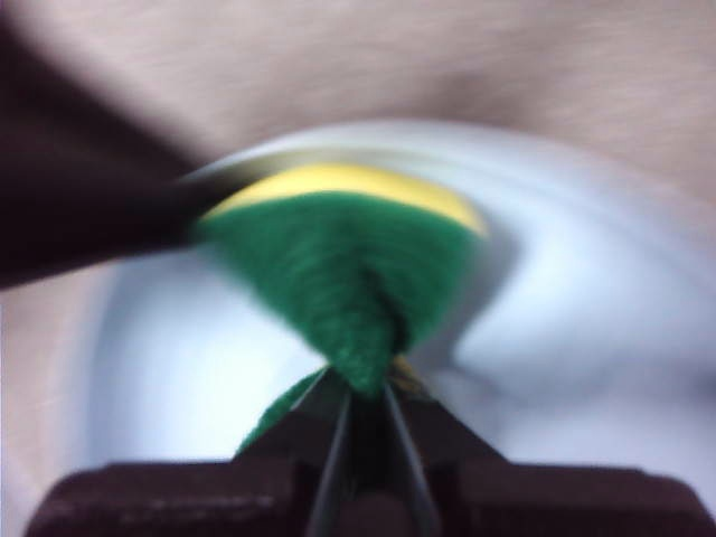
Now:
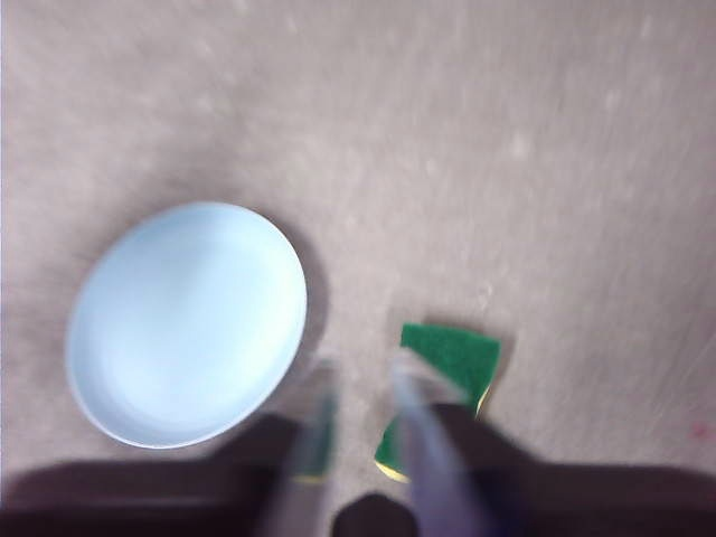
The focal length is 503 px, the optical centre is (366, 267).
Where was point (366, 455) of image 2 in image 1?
out of view
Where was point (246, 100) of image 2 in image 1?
out of view
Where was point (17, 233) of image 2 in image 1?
[154, 48]
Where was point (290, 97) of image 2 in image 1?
out of view
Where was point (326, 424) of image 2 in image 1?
on the gripper
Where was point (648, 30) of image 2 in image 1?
out of view
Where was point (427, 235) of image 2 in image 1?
out of view
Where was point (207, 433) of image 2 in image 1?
hidden
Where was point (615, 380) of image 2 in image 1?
out of view
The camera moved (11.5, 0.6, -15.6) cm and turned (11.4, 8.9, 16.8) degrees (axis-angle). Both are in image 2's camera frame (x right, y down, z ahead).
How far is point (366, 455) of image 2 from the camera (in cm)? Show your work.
Same point in image 1: out of view, so can't triangulate
Depth ≈ 35.3 cm
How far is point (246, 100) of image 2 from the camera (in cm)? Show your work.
Same point in image 1: out of view, so can't triangulate
Depth ≈ 51.9 cm
